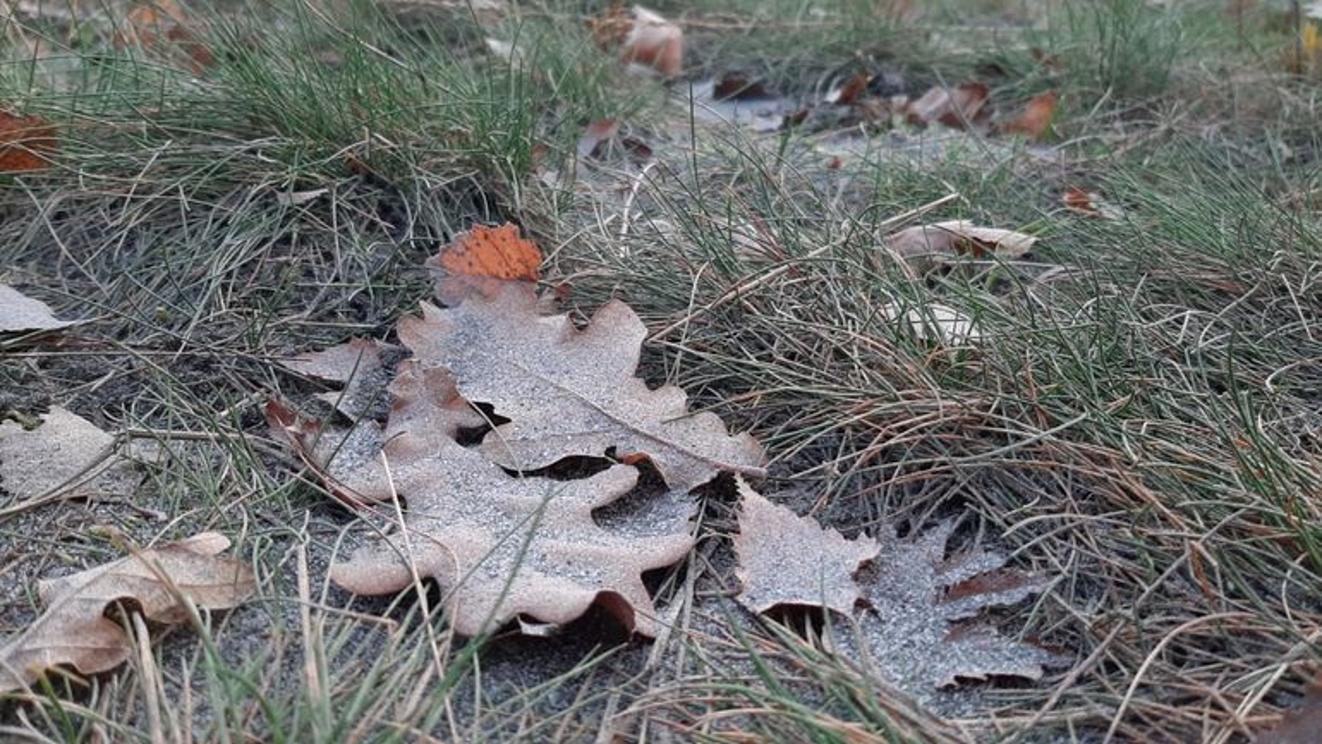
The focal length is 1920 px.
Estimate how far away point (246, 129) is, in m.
0.646
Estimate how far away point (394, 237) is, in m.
0.631
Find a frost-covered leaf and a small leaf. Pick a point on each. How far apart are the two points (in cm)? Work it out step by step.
Frost-covered leaf: pixel (502, 524), depth ~ 49.4 cm
Small leaf: pixel (957, 241), depth ~ 63.4 cm
Offset in the image plane ~ 16.1 cm
Depth offset = 63.4 - 49.4 = 14.0 cm
Total distance = sqrt(offset in the image plane**2 + depth offset**2) = sqrt(16.1**2 + 14.0**2) = 21.3 cm
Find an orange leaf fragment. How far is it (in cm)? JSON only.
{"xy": [493, 255], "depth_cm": 58.2}
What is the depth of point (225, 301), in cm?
59.0
